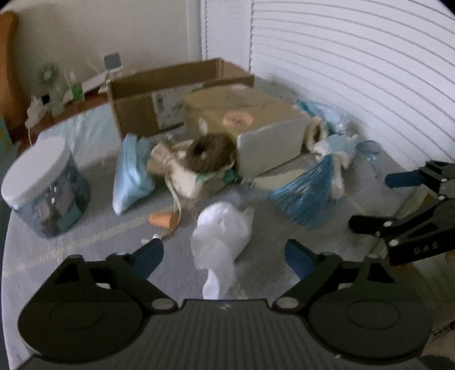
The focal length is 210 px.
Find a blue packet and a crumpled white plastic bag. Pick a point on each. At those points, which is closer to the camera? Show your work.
Blue packet: at (131, 174), depth ≈ 18.4 cm
Crumpled white plastic bag: at (220, 238), depth ≈ 14.5 cm
Compare the depths: 14.5 < 18.4
Closer: crumpled white plastic bag
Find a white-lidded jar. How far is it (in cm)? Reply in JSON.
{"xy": [45, 188], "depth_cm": 14.3}
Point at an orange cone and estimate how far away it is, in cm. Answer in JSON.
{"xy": [163, 219], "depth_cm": 17.9}
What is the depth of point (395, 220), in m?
0.13
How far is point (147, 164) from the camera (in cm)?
20.3
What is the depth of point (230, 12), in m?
0.55
